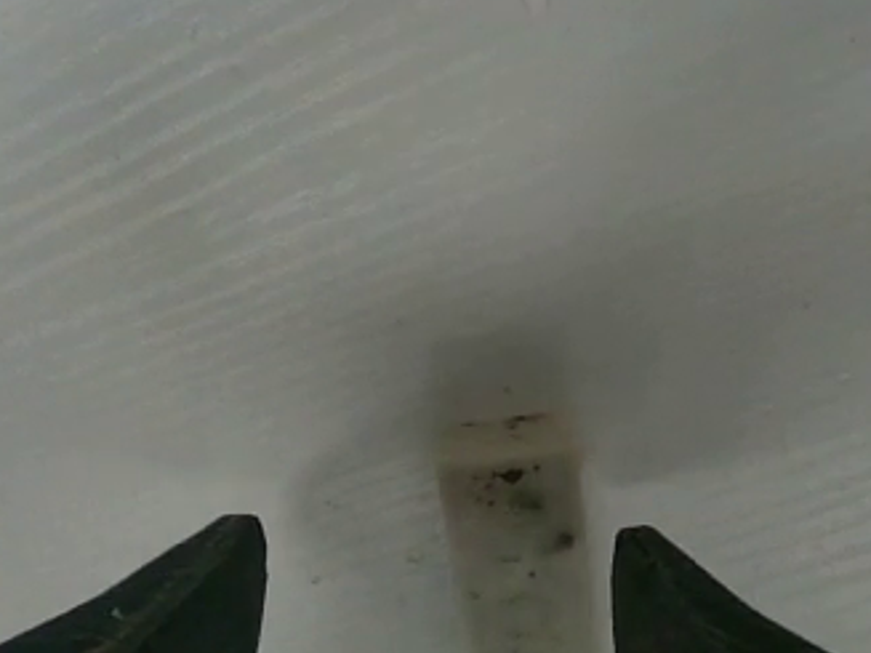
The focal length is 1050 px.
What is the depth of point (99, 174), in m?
0.138
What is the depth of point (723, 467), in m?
0.160
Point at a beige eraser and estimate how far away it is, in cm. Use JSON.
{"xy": [515, 470], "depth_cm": 14.9}
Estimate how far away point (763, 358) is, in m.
0.151
